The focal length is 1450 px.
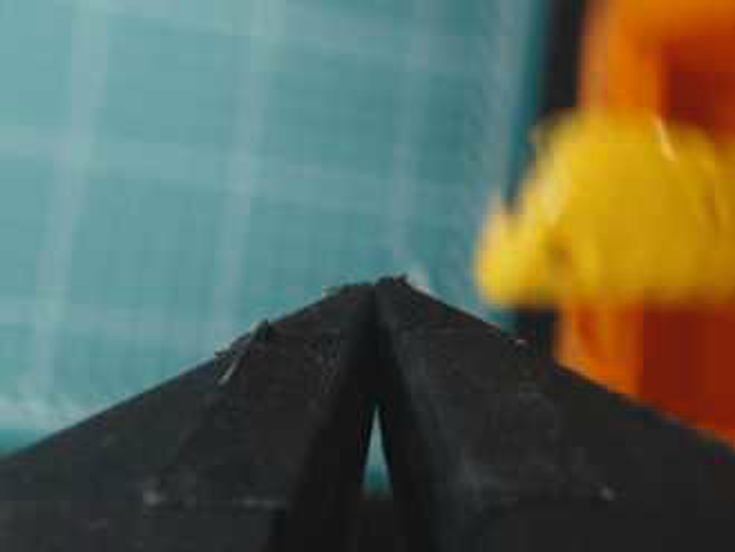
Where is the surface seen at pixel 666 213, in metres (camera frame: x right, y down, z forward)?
(0.056, -0.012, 0.271)

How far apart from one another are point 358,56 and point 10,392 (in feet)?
0.46

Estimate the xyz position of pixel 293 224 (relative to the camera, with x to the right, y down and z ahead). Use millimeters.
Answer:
(-21, -15, 420)

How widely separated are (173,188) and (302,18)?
0.06m

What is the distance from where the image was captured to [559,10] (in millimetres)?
449

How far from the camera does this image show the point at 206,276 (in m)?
0.41

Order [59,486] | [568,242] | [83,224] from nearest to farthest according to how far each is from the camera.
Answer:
[59,486], [568,242], [83,224]

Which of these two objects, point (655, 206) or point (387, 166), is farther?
point (387, 166)

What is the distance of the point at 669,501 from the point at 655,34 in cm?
22.3

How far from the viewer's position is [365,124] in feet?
1.41

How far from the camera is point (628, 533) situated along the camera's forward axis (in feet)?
0.25

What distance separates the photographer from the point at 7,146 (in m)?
0.40

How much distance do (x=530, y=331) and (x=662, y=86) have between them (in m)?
0.15

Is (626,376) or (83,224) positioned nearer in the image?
(626,376)

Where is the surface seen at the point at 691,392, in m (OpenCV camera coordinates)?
(0.066, 0.024, 0.299)

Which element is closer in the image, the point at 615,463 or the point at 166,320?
the point at 615,463

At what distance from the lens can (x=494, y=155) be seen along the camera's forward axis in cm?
43.9

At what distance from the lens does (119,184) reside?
1.337 ft

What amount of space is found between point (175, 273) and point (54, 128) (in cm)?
5.3

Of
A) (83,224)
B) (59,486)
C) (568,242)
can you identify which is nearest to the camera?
(59,486)

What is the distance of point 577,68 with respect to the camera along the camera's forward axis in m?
0.45

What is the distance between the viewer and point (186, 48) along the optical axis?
41.6 centimetres

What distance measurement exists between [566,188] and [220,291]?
0.17 m
